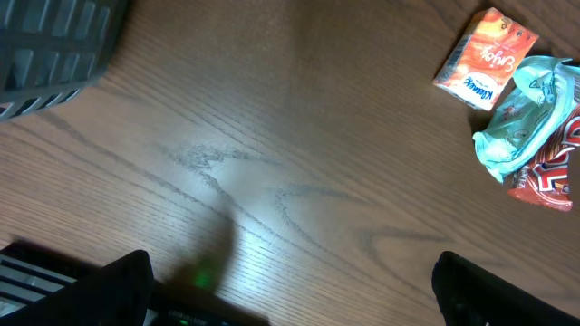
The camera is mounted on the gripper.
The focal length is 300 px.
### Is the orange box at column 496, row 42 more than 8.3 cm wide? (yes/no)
No

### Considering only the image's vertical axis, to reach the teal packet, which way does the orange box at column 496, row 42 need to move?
Down

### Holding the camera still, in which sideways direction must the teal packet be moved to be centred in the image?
Left

